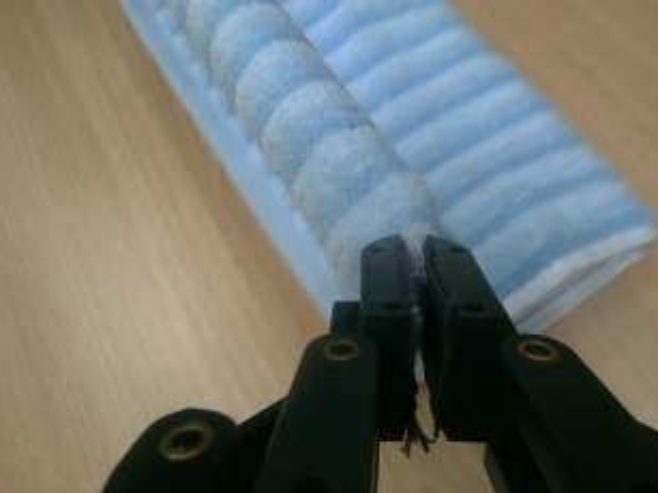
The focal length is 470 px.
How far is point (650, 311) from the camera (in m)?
0.173
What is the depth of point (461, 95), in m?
0.189
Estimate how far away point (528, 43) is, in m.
0.222
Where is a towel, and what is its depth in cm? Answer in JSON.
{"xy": [446, 155], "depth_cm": 18.0}
